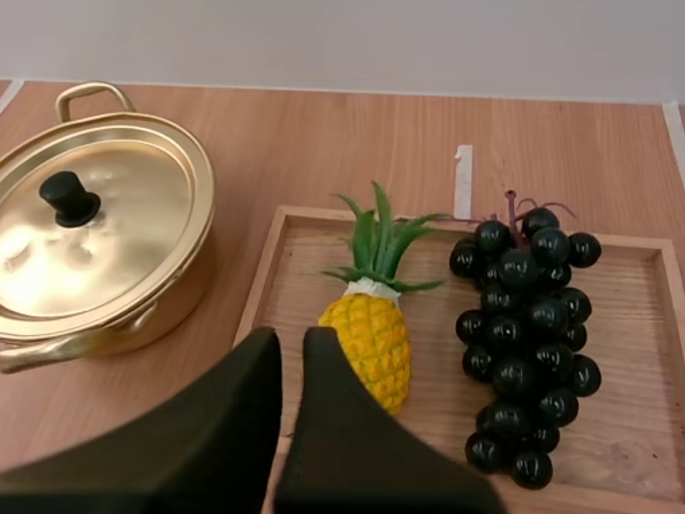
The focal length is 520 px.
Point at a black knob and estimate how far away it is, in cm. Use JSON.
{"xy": [74, 206], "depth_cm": 30.4}
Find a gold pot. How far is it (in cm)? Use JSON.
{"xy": [71, 256], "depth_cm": 30.0}
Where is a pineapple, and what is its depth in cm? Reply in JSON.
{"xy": [365, 316], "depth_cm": 27.1}
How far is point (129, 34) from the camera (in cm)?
45.7
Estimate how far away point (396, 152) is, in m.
0.422
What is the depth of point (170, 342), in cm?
34.3
